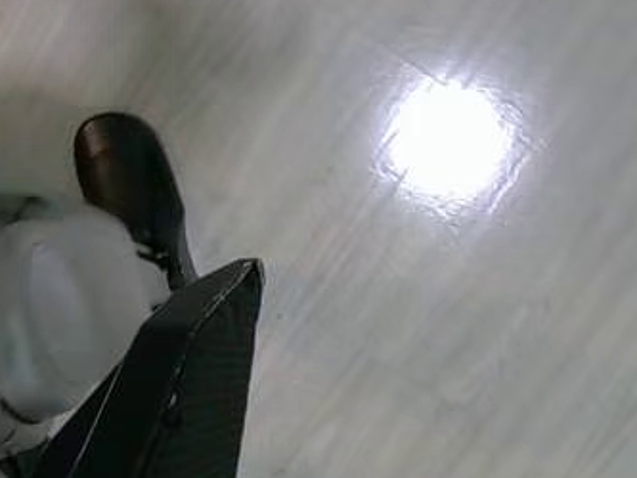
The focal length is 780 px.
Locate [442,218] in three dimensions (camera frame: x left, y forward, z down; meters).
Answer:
(-0.102, 0.624, -0.018)

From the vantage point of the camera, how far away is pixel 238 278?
4.14 inches

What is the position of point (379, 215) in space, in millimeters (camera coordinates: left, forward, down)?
(-50, 621, -21)

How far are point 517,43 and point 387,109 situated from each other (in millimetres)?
116

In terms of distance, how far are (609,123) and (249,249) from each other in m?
0.310

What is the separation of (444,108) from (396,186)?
0.074m

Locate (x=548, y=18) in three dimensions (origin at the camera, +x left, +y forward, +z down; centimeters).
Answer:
(-18.2, 58.1, -17.6)

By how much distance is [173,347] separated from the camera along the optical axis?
87 millimetres

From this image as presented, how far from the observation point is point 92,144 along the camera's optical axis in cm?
61.5

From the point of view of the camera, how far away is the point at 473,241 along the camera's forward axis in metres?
0.639

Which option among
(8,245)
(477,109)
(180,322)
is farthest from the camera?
(477,109)

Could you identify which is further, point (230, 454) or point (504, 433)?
point (504, 433)

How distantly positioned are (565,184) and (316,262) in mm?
216

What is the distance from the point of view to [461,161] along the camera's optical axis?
614mm

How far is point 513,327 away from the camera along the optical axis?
649 millimetres

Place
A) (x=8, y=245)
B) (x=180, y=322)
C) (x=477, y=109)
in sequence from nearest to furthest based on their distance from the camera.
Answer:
(x=180, y=322) → (x=8, y=245) → (x=477, y=109)

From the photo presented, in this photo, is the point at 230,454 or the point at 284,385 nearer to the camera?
the point at 230,454

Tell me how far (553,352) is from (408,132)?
23.3cm

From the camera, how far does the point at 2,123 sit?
0.615 m

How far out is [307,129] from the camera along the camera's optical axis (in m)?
0.604

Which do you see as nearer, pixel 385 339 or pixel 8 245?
pixel 8 245

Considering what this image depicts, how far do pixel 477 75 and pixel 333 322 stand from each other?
233 millimetres

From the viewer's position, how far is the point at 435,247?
0.630 metres
